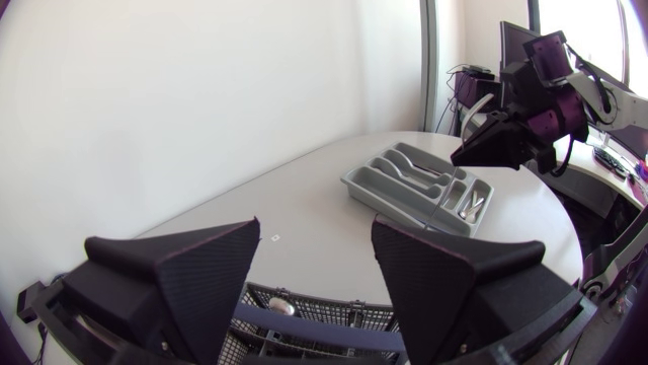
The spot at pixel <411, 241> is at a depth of 7.0 centimeters.
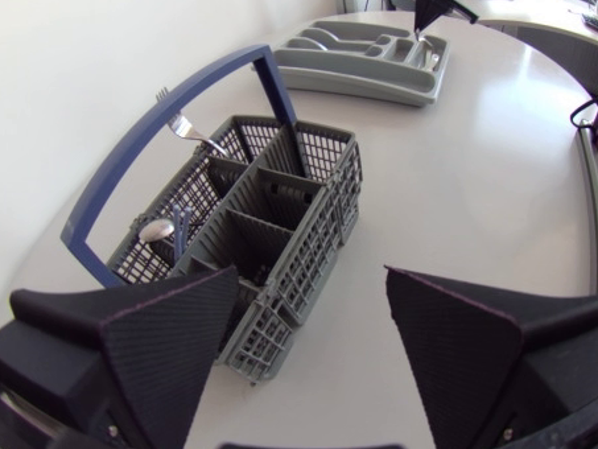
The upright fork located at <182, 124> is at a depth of 27.7 centimeters.
